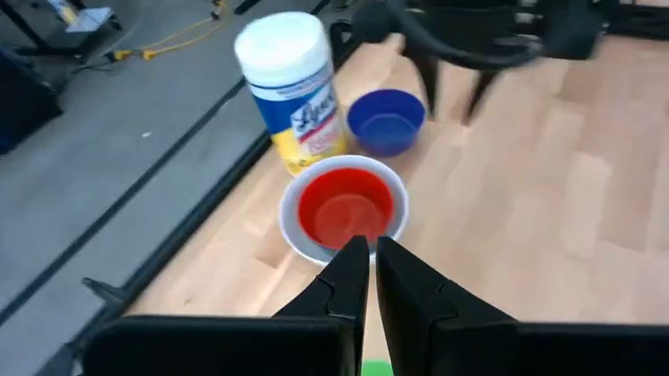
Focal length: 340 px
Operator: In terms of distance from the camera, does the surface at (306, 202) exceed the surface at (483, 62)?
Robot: Yes
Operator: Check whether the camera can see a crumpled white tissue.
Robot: No
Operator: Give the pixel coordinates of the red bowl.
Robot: (347, 210)
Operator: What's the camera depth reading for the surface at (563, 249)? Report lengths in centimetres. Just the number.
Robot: 39.5
